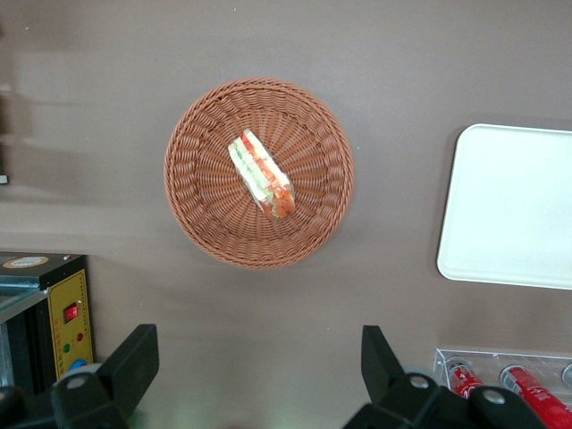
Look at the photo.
Query: Width of the sandwich near (261,174) please. Report lengths in cm.
Result: Around 5.0 cm
Query: Work out how far the sandwich near (261,174) is from the camera's viewpoint. Report lengths in cm.
Result: Around 47.8 cm
